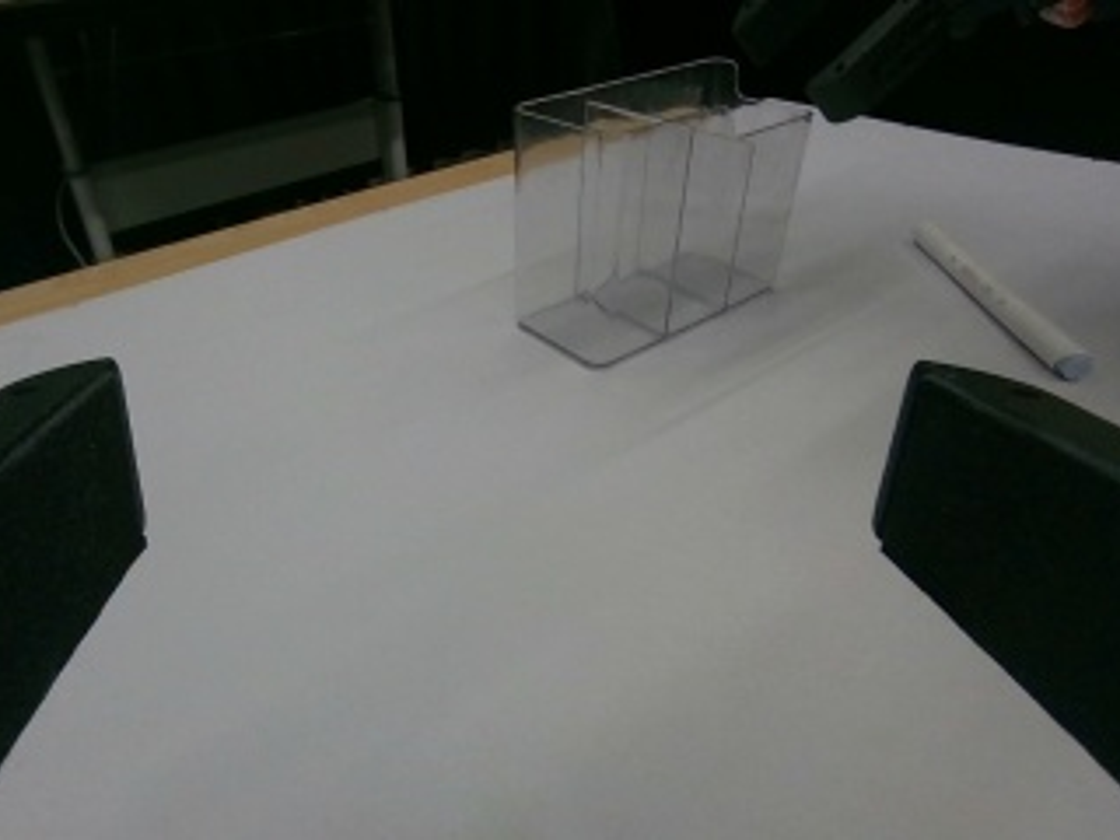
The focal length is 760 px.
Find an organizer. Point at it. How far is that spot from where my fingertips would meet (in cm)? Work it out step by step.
Where the fingertips would meet: pixel (519, 433), depth: about 11.2 cm
Organizer: pixel (656, 211), depth: about 31.2 cm
Ahead = object depth - fingertip depth = 31.2 - 11.2 = 20.0 cm
Right of the fingertips: about 7.4 cm
Down from the fingertips: about -8.8 cm
Straight-line distance = sqrt(ahead^2 + right^2 + down^2) = sqrt(20.0^2 + 7.4^2 + (-8.8)^2) = 23.1 cm
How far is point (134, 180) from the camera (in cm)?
169.8
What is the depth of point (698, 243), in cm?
33.7
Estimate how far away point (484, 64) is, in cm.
254.6
